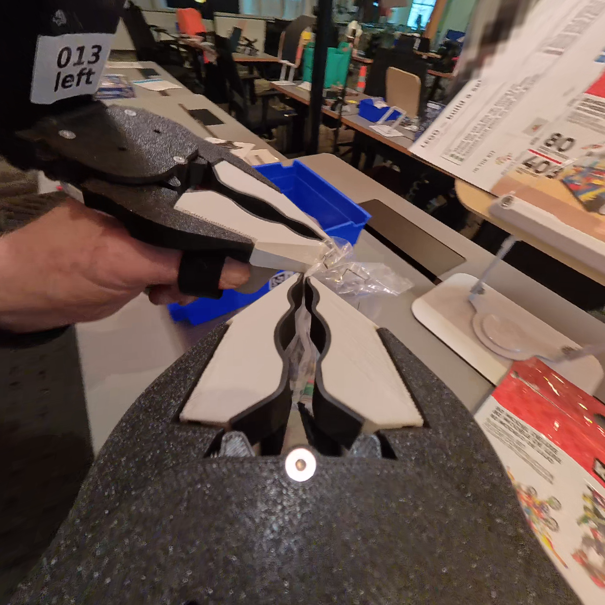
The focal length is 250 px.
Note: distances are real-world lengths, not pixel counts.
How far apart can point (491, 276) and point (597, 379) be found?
7.82 inches

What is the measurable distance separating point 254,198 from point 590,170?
0.325 m

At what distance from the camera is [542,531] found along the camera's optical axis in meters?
0.223

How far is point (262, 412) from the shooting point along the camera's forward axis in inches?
2.64

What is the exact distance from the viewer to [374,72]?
2.585 metres

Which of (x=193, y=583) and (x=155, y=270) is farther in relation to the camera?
(x=155, y=270)

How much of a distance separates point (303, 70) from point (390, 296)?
3.263 metres

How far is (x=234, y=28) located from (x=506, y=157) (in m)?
4.790

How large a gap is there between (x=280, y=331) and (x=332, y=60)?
3391 millimetres

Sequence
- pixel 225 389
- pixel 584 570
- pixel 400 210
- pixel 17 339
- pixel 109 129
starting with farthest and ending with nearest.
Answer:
pixel 400 210 → pixel 584 570 → pixel 17 339 → pixel 109 129 → pixel 225 389

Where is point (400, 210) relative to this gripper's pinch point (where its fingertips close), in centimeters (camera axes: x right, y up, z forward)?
(22.6, 19.7, 43.1)

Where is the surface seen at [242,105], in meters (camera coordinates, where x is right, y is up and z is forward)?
(-0.544, 1.780, 2.289)

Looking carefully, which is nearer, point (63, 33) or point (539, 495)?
point (63, 33)

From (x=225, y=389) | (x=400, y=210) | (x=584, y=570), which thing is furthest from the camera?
(x=400, y=210)

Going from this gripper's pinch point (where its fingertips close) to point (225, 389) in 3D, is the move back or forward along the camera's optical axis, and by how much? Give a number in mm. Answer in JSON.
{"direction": "back", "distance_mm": 82}

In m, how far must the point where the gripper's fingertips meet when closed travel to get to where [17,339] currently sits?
0.186

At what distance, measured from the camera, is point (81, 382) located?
28.1 cm

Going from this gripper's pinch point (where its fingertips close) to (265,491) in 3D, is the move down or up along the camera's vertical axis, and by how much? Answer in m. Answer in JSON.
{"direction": "down", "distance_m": 0.050}

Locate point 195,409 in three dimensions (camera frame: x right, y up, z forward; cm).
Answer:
(-2.8, -2.8, 6.6)

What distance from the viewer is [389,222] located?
54.4cm

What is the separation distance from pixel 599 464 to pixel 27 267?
502mm

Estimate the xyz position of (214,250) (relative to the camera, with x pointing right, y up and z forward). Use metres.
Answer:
(-0.045, 0.027, 0.129)

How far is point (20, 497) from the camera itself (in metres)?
0.206

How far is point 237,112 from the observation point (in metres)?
2.458

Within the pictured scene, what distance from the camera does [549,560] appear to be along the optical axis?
1.70 inches

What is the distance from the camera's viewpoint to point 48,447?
0.752ft

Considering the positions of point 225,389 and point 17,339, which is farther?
point 17,339
